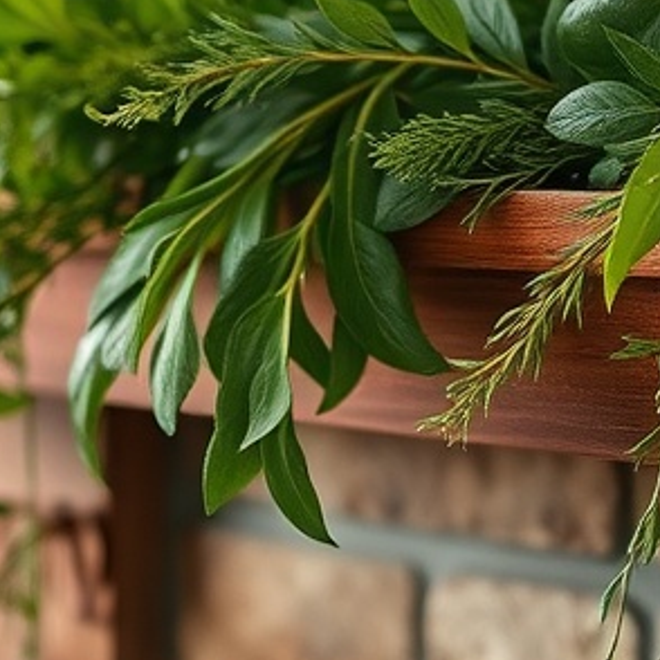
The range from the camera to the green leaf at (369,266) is 6 ft.
